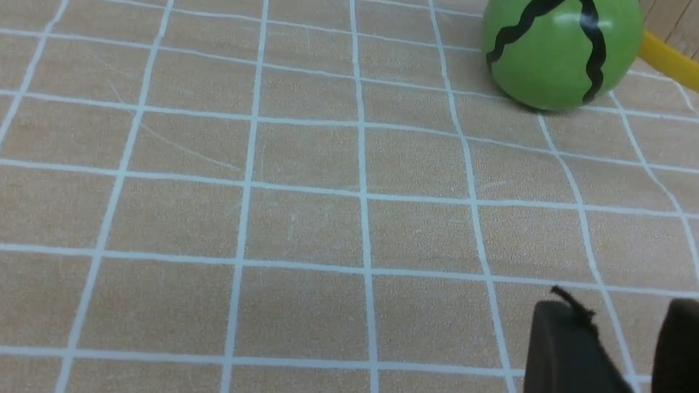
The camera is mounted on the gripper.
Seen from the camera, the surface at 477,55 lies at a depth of 35.9 cm.
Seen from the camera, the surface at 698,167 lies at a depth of 32.7 cm.
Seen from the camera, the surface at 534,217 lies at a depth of 28.0 cm.
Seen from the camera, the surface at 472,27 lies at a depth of 38.0 cm.
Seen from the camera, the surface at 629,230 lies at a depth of 28.5 cm.
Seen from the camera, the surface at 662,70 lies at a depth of 38.2 cm.
